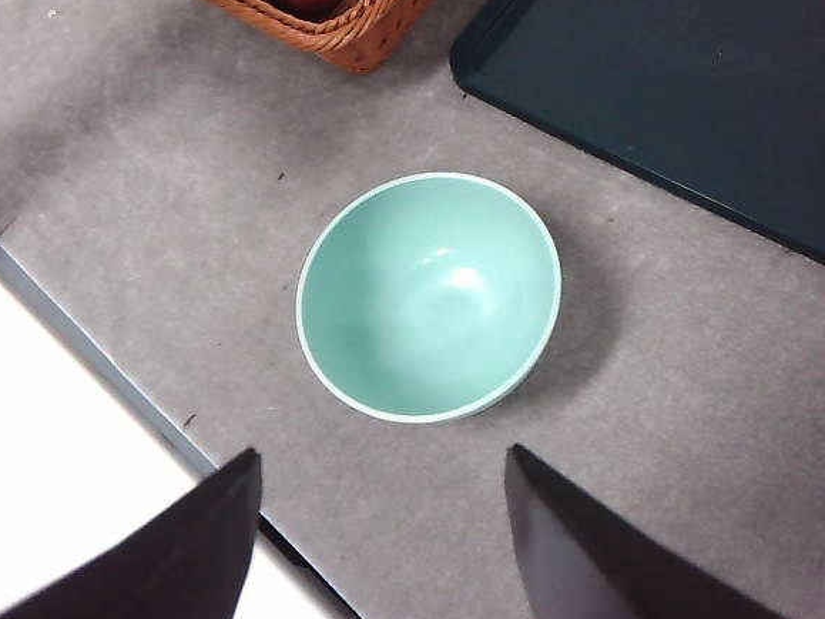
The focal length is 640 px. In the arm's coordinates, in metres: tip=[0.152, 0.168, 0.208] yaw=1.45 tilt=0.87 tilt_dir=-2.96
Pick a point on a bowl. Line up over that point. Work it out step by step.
Bowl: pixel (429, 295)
Spot straight below the gripper: (523, 556)
Offset right in the image ~ -0.035 m
Offset up in the image ~ 0.128 m
Image right, in the arm's axes = (cos(yaw), sin(yaw)) = (cos(1.45), sin(1.45)) = (0.121, 0.993)
Image up, in the arm's axes = (-sin(yaw), cos(yaw)) = (-0.993, 0.121)
Move = offset right * image right + offset up * image up = -0.035 * (0.121, 0.993) + 0.128 * (-0.993, 0.121) = (-0.131, -0.019) m
Goal = tip + move = (0.152, 0.168) + (-0.131, -0.019) = (0.021, 0.149) m
Distance to move = sqrt((-0.131)**2 + (-0.019)**2) = 0.132 m
Lined up before the move (within 0.02 m)? 0.132 >= 0.02, so no
